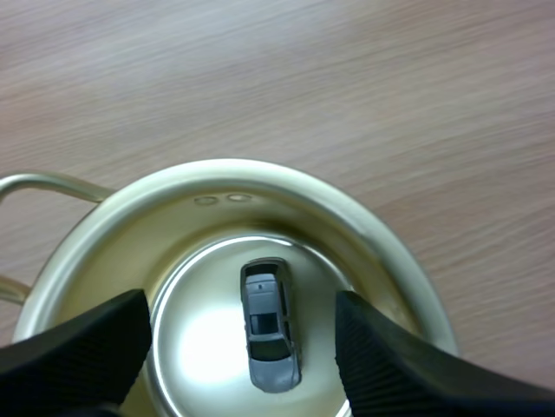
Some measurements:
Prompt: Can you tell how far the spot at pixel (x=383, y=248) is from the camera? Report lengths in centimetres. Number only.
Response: 11.8

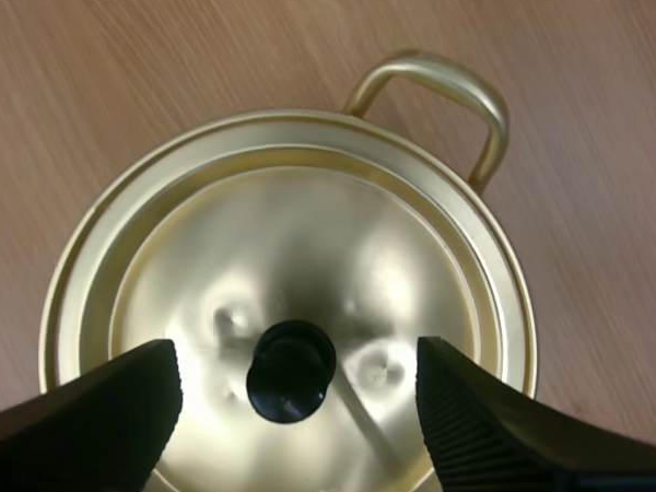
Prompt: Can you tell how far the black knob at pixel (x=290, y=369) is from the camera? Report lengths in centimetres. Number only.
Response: 12.5

